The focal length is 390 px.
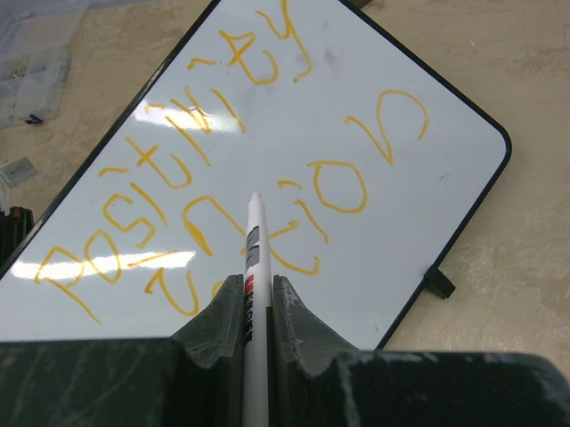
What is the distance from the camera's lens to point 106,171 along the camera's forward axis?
309mm

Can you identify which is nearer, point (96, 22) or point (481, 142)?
point (481, 142)

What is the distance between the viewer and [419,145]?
35.4 cm

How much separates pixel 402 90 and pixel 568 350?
0.26m

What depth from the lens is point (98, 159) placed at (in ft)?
1.01

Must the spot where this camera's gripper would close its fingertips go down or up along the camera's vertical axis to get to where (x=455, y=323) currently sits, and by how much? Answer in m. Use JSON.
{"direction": "down", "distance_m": 0.073}

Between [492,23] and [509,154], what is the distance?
19.3cm

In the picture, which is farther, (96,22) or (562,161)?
(96,22)

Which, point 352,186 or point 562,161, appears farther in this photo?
point 562,161

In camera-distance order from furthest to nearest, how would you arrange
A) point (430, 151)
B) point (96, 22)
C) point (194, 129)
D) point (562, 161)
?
point (96, 22) > point (562, 161) > point (430, 151) > point (194, 129)

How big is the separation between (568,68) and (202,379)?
0.52m

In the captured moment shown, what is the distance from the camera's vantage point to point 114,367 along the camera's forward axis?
3.2 cm

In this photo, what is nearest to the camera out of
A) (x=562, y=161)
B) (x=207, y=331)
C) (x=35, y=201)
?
(x=207, y=331)

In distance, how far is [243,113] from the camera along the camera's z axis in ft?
1.08

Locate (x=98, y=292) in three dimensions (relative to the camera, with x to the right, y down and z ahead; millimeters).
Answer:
(-152, 64, 306)

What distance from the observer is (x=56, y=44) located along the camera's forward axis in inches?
25.40

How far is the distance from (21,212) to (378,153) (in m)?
0.39

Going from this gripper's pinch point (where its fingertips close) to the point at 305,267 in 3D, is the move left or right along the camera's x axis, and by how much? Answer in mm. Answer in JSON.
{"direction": "right", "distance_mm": 27}

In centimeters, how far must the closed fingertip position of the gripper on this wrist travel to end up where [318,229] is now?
19.3

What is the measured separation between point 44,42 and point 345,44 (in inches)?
25.39

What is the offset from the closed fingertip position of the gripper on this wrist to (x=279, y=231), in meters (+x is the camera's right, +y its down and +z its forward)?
(0.004, -0.013, 0.184)

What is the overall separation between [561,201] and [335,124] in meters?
0.23

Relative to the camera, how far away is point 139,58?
0.61m

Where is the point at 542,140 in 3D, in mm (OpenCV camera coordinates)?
(257, -73, 398)

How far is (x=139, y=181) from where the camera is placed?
31.4 centimetres

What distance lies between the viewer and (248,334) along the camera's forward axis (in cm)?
8.5

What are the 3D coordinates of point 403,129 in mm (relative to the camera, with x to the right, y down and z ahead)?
(105, -75, 352)
